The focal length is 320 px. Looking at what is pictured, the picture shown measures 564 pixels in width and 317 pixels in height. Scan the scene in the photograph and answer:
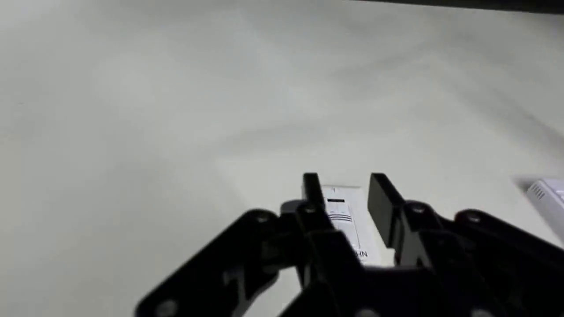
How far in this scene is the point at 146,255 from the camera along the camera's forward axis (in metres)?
0.342

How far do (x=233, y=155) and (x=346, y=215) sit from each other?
164 mm

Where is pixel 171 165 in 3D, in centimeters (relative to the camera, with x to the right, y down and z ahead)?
(-14.4, 0.7, 41.5)

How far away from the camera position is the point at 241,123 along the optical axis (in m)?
0.461

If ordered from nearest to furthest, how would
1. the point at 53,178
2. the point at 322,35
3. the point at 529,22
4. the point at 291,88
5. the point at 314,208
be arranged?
1. the point at 314,208
2. the point at 53,178
3. the point at 291,88
4. the point at 322,35
5. the point at 529,22

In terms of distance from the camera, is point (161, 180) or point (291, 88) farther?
point (291, 88)

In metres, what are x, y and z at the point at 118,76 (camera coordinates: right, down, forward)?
(-0.261, -0.132, 0.511)

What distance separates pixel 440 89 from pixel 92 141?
21.98 inches

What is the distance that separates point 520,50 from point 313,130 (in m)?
0.570

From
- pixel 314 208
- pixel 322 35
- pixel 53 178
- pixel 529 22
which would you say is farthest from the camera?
pixel 529 22

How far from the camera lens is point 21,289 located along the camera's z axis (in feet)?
1.009

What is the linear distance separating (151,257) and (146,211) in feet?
0.194

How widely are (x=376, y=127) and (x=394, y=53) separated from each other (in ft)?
0.804

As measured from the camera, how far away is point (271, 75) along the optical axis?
21.15 inches

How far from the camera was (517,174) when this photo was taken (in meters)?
0.452

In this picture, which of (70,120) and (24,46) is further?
(24,46)

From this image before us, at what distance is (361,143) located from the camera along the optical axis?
450 millimetres

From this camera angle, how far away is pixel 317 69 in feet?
1.854

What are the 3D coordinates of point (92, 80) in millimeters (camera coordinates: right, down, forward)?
(-296, -123, 500)

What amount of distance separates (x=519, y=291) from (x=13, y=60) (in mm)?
670

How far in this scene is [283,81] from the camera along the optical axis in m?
0.527

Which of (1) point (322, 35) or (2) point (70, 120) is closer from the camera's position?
(2) point (70, 120)

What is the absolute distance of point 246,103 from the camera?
0.487 metres
